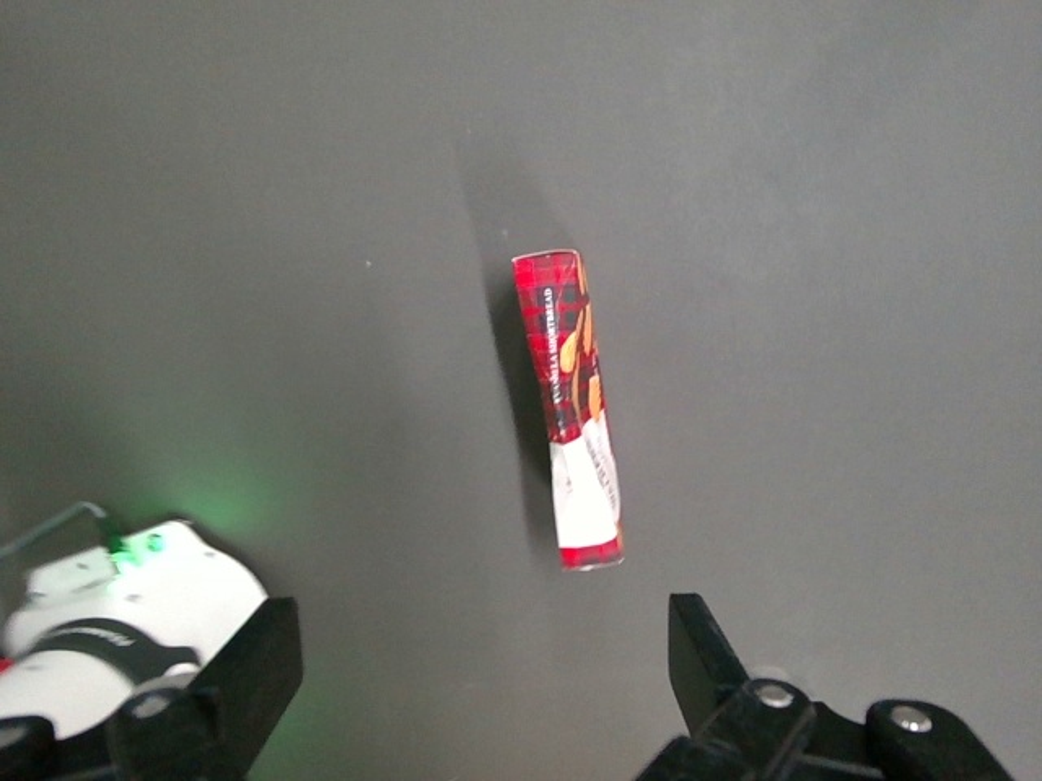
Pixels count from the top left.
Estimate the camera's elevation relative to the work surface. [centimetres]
50.9 centimeters
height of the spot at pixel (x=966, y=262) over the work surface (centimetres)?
0.0 centimeters
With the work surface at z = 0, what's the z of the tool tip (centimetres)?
35.7 centimeters
